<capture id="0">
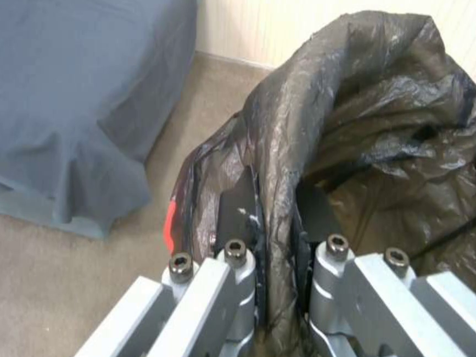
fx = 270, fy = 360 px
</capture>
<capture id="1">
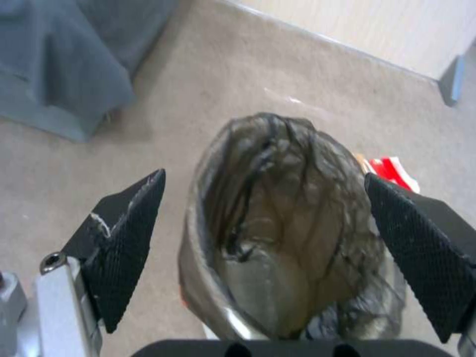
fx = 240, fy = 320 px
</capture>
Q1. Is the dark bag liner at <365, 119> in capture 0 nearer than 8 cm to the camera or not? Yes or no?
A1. no

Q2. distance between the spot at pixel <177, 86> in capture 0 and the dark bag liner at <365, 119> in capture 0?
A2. 64.6 cm

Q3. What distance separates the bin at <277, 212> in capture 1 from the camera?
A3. 46.7 cm

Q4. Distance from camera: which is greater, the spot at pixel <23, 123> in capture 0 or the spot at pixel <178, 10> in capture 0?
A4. the spot at pixel <178, 10> in capture 0

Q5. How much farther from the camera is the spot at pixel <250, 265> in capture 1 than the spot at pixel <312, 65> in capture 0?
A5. 38.5 cm

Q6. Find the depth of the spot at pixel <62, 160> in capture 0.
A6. 42.1 cm

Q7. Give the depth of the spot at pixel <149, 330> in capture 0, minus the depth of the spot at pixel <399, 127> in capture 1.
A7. -80.3 cm

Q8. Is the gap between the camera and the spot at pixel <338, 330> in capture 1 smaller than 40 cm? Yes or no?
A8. yes

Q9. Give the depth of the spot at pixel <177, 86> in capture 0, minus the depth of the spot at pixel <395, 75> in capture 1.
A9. -31.3 cm

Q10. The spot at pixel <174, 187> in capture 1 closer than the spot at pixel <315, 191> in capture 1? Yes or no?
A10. no

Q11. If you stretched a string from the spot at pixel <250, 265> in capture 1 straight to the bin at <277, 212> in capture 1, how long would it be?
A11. 11.3 cm

